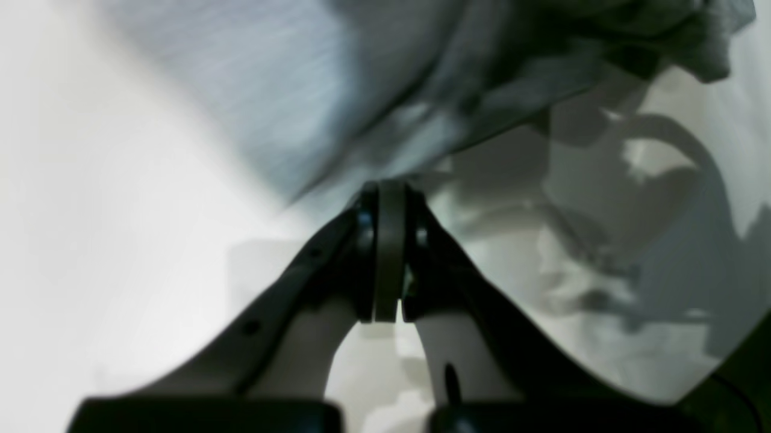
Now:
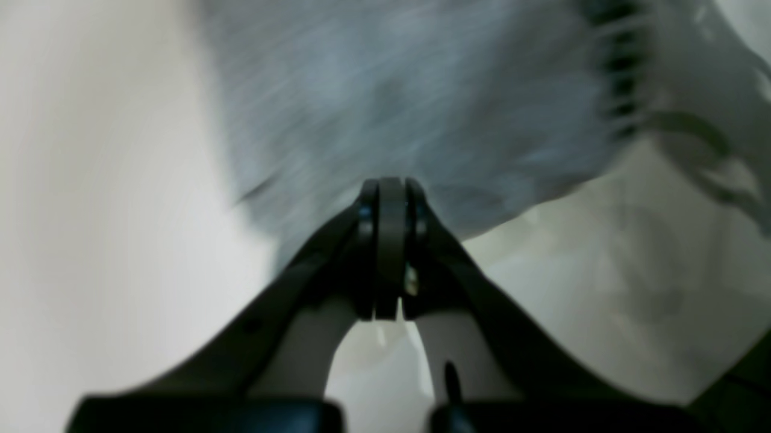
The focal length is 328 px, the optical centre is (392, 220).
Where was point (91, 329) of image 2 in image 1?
out of view
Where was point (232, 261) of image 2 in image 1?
[114, 273]
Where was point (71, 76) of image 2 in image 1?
out of view
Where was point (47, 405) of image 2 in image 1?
out of view
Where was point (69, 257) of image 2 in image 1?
out of view
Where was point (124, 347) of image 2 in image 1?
out of view
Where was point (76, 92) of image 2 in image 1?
out of view
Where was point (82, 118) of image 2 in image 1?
out of view
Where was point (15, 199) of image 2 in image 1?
out of view
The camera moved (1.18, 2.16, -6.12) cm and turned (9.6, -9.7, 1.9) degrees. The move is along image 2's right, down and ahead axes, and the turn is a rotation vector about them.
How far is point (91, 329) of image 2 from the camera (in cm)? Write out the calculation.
Match in image 1: out of view, so can't triangulate
Depth ~ 20.0 cm
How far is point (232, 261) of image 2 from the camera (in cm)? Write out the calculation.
Match in image 1: (114, 273)
Lens distortion: small
Without the rotation = (114, 273) rotated by (-9.6, 9.7, -1.9) degrees = (192, 330)
Shift in y = 330 - 261 = 69 px
Pixels from centre = 330 - 220 = 110 px
Depth = (focal length * move down - pixels from centre * move ahead) / shift = (328 * 2.16 - 110 * (-6.12)) / 69 = (708.48 - (-673.2)) / 69 = 1381.68 / 69 = 20.0 cm
